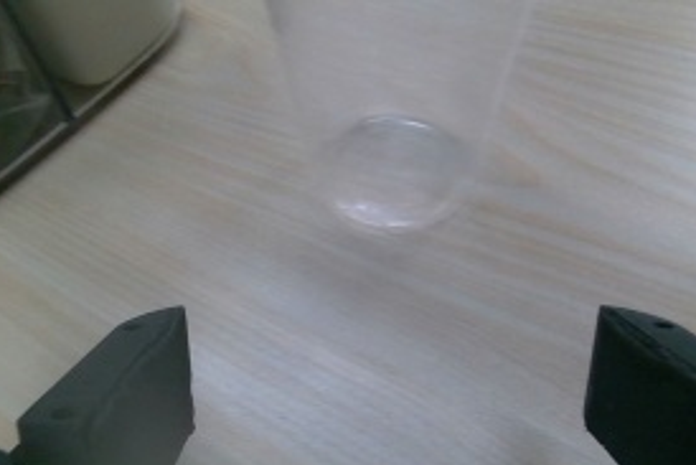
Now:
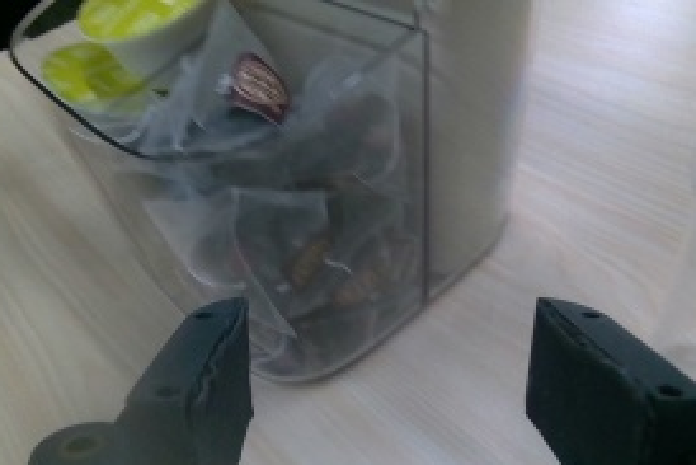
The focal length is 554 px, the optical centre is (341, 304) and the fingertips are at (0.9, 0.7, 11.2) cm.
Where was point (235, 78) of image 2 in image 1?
out of view
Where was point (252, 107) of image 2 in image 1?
out of view
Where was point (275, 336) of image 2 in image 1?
out of view
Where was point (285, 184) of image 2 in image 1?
out of view
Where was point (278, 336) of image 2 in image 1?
out of view
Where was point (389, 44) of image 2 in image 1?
out of view
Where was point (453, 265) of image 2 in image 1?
[107, 74]
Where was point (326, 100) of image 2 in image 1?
out of view
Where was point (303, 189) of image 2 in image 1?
out of view
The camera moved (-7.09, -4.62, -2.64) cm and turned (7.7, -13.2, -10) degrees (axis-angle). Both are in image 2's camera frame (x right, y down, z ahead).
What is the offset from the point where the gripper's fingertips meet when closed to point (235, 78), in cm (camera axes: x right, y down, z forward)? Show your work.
Same point in image 1: out of view, so can't triangulate
Estimated depth ≈ 15.1 cm
Right of the camera = (x − centre x) × depth ÷ focal length = (235 − 341) × 15.1 ÷ 554 = -2.9 cm
Down from the camera = (y − centre y) × depth ÷ focal length = (78 − 304) × 15.1 ÷ 554 = -6.2 cm
From the fingertips = (right, down, depth) − fingertips = (-2.9, -6.2, 15.1) − (0.9, 0.7, 11.2) = (-3.8, -6.9, 3.9) cm
Between the fingers? no
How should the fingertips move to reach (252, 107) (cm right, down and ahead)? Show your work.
Same point in image 1: out of view, so can't triangulate
Estimated depth ≈ 15.0 cm
Right of the camera = (x − centre x) × depth ÷ focal length = (252 − 341) × 15.0 ÷ 554 = -2.4 cm
Down from the camera = (y − centre y) × depth ÷ focal length = (107 − 304) × 15.0 ÷ 554 = -5.3 cm
From the fingertips = (right, down, depth) − fingertips = (-2.4, -5.3, 15.0) − (0.9, 0.7, 11.2) = (-3.3, -6.0, 3.8) cm
Between the fingers? no
